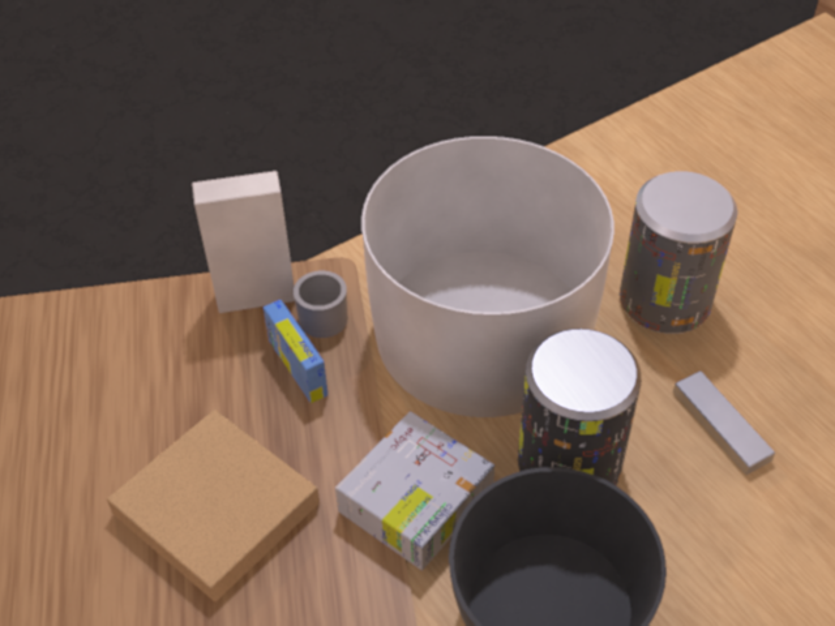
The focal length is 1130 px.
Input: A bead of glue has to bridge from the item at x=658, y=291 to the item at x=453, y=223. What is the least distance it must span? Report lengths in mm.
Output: 25
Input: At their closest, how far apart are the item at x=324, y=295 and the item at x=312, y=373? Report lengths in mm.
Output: 12
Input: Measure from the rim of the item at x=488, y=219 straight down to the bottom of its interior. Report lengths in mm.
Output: 118
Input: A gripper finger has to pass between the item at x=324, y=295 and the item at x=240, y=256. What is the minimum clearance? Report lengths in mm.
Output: 9
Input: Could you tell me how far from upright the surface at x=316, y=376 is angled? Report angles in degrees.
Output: 0
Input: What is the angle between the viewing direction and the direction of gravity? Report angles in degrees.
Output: 41
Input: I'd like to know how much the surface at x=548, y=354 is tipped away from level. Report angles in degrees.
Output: 0
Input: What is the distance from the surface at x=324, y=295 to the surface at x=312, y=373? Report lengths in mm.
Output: 98
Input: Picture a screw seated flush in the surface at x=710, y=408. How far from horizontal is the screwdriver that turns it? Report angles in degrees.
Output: 89
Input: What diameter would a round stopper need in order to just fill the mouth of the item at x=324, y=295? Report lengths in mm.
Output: 32
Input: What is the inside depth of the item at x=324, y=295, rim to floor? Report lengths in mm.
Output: 29
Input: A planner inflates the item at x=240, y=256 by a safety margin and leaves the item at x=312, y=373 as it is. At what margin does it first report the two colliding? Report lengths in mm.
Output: 32
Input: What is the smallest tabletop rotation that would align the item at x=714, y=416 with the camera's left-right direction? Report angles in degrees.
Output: 61
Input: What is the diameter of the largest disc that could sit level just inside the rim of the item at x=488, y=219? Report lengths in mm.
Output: 173
